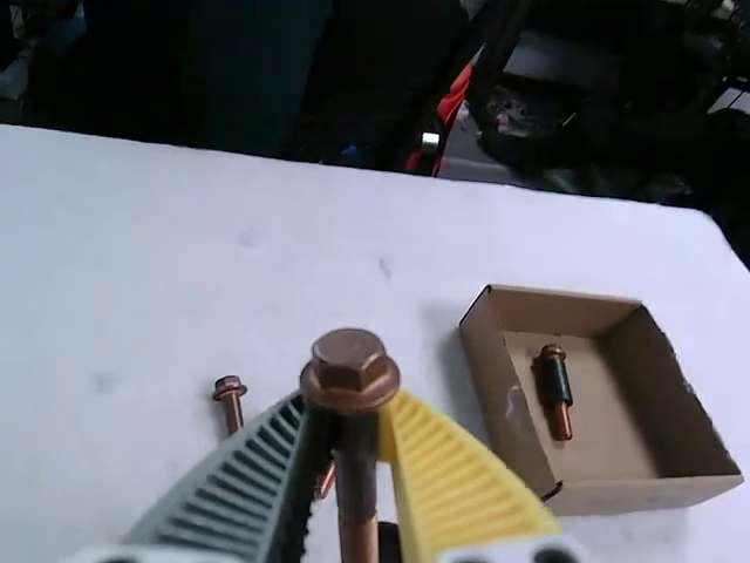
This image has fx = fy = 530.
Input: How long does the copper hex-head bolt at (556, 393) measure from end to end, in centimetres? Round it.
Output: 7 centimetres
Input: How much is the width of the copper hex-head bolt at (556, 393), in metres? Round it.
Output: 0.02 metres
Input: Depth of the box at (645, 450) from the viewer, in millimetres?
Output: 393 millimetres
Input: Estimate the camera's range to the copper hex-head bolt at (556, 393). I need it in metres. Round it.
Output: 0.38 metres
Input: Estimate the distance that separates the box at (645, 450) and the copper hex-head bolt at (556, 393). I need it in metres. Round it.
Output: 0.08 metres
